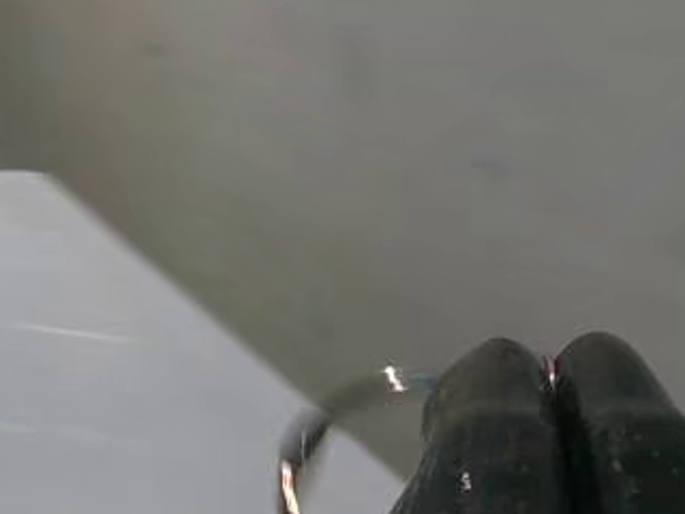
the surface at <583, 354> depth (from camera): 0.090 meters
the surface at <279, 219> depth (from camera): 0.829 meters
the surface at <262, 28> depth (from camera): 0.832 meters
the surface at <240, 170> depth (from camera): 0.865 meters
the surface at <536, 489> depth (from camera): 0.065 meters
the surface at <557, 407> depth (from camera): 0.082 meters
